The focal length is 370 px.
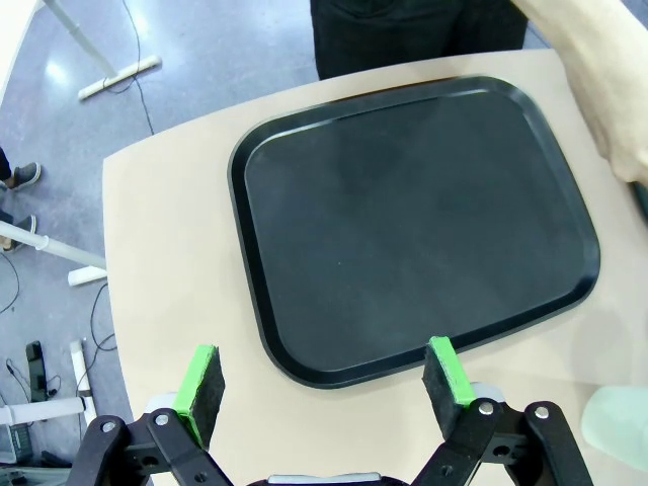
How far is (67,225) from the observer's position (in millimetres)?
1388

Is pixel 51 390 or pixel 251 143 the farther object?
pixel 51 390

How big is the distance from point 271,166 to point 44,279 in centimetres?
157.9

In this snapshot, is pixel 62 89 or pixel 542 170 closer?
pixel 542 170

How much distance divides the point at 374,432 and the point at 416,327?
102 millimetres

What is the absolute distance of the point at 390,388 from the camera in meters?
0.305

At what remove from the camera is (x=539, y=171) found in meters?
0.336

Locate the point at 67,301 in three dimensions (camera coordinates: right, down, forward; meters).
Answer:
(-1.098, 0.218, 1.296)

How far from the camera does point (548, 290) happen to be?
309 millimetres

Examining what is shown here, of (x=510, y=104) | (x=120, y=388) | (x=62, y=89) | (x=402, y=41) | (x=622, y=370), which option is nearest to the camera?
(x=622, y=370)

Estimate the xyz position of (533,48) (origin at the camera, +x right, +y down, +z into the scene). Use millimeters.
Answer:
(1021, -984, 1384)

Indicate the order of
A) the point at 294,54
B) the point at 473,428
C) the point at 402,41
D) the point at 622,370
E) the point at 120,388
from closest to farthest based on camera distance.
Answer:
the point at 473,428 → the point at 622,370 → the point at 402,41 → the point at 120,388 → the point at 294,54

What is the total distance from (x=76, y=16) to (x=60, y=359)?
89.33 inches

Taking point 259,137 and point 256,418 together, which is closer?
point 256,418

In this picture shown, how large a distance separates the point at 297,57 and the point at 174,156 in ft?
4.369

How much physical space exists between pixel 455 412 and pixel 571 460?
40mm

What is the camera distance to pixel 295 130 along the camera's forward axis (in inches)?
14.37

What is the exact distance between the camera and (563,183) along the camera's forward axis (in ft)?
1.071

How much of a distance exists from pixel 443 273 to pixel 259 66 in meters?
1.479

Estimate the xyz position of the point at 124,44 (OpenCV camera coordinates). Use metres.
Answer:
(-1.119, -1.159, 1.613)

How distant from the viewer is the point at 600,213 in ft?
1.065

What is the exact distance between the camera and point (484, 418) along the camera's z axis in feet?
0.284

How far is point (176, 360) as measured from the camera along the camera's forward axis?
323 mm
